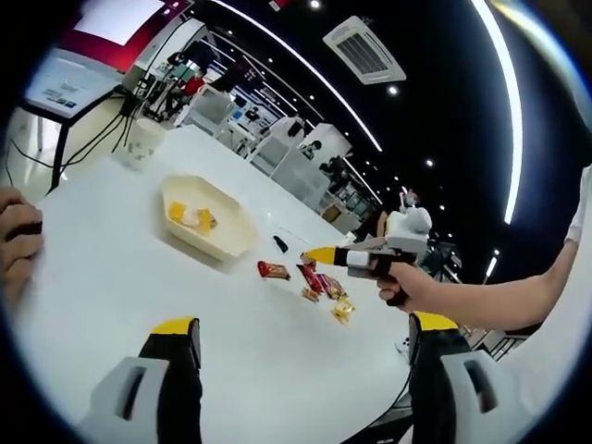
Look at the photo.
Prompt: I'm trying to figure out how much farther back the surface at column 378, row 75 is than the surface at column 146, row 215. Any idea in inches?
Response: 60.8 inches

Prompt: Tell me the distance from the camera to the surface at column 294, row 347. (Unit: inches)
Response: 9.7 inches

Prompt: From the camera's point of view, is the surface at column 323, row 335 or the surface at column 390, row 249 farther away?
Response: the surface at column 323, row 335

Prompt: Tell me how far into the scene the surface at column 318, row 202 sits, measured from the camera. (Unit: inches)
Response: 59.3 inches

